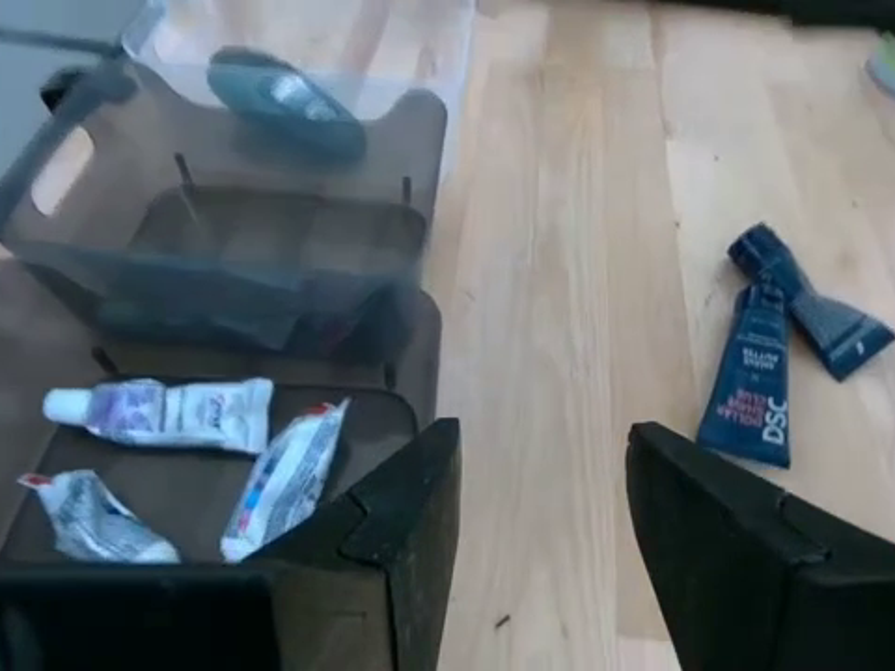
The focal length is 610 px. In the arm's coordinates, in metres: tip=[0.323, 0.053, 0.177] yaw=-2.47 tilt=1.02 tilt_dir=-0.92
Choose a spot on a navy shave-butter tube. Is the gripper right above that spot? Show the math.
Navy shave-butter tube: at (849, 336)
Spot straight below the gripper: (491, 650)
Error right in the picture ≈ 0.205 m
Error up in the picture ≈ 0.158 m
Picture right, in the arm's axes = (cos(yaw), sin(yaw)) = (cos(-2.47), sin(-2.47)) = (-0.783, -0.622)
Picture up, in the arm's axes = (-sin(yaw), cos(yaw)) = (0.622, -0.783)
Move = error right × picture right + error up × picture up = 0.205 × (-0.783, -0.622) + 0.158 × (0.622, -0.783) = (-0.062, -0.251) m
Goal = tip + move = (0.323, 0.053) + (-0.062, -0.251) = (0.261, -0.198) m
Length of the move = √((-0.062)² + (-0.251)²) = 0.259 m
Lined up (within 0.02 m)? 0.259 ≥ 0.02, so no
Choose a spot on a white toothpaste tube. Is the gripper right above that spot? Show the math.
White toothpaste tube: at (146, 412)
Spot straight below the gripper: (491, 650)
Error right in the picture ≈ -0.162 m
Error up in the picture ≈ 0.092 m
Picture right, in the arm's axes = (cos(yaw), sin(yaw)) = (cos(-2.47), sin(-2.47)) = (-0.783, -0.622)
Picture up, in the arm's axes = (-sin(yaw), cos(yaw)) = (0.622, -0.783)
Move = error right × picture right + error up × picture up = -0.162 × (-0.783, -0.622) + 0.092 × (0.622, -0.783) = (0.184, 0.029) m
Goal = tip + move = (0.323, 0.053) + (0.184, 0.029) = (0.507, 0.082) m
Length of the move = √(0.184² + 0.029²) = 0.186 m
Lined up (within 0.02 m)? 0.186 ≥ 0.02, so no
